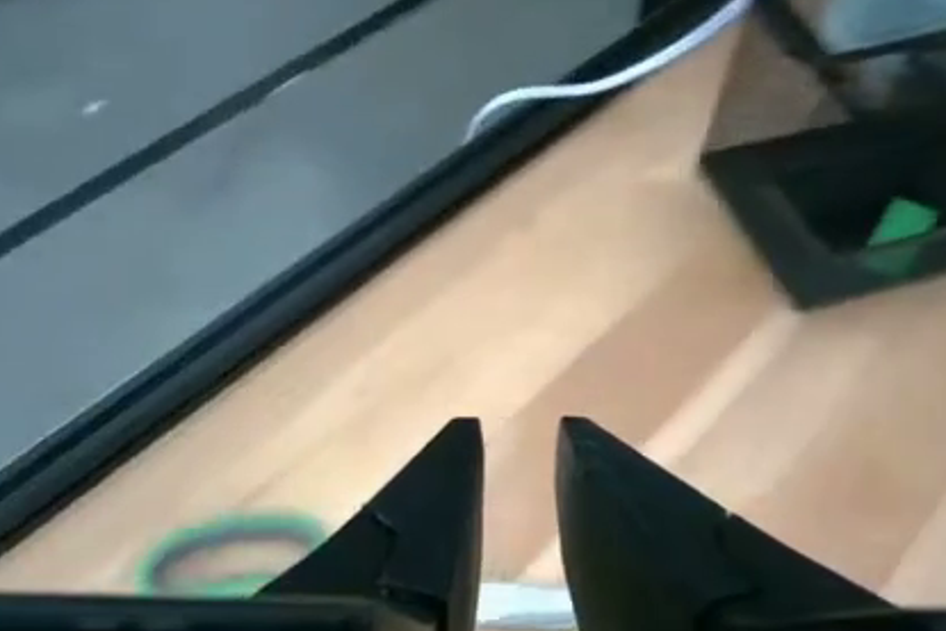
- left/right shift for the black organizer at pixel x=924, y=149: right 23 cm
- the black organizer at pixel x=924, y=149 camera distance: 37 cm
